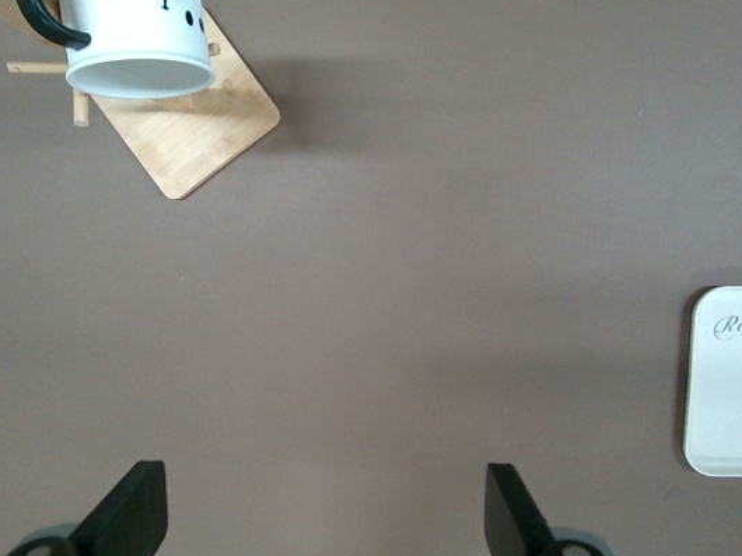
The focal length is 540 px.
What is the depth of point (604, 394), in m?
0.62
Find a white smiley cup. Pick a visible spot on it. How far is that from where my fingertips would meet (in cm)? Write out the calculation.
Where the fingertips would meet: at (326, 492), depth ≈ 16.4 cm
White smiley cup: at (133, 35), depth ≈ 32.2 cm
Forward = object depth - fingertip depth = 32.2 - 16.4 = 15.8 cm
Right of the fingertips ≈ -12.5 cm
Down from the fingertips ≈ -21.3 cm
Straight-line distance = √(forward² + right² + down²) = √(15.8² + (-12.5)² + (-21.3)²) = 29.3 cm
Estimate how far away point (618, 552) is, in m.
0.65
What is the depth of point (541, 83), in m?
0.59
